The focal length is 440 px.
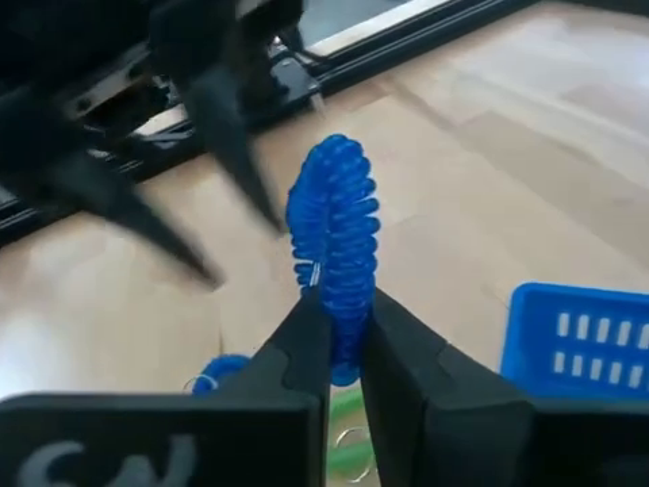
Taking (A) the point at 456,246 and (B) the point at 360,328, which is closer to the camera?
(B) the point at 360,328

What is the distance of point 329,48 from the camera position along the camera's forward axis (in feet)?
1.985

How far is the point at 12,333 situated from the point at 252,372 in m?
0.387

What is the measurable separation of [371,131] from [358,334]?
0.356 m

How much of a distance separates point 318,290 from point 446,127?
1.098 ft

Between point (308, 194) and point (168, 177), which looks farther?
point (168, 177)

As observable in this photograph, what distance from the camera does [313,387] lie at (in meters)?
0.062

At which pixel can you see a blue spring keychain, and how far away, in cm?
(333,215), 8.9 cm

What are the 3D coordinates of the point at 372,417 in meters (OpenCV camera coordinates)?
(0.009, 0.034, 0.086)

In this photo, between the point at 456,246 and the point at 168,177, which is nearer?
the point at 456,246

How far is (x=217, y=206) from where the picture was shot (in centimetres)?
40.4

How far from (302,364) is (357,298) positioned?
2.5cm

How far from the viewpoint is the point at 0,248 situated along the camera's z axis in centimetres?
46.9

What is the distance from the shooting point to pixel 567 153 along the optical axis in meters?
0.323

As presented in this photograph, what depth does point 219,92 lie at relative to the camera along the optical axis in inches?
5.30

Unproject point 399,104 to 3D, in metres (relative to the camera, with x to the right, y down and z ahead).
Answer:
(0.075, -0.139, 0.443)

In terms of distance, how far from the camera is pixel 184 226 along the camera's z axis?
1.294ft

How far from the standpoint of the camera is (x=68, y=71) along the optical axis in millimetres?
128
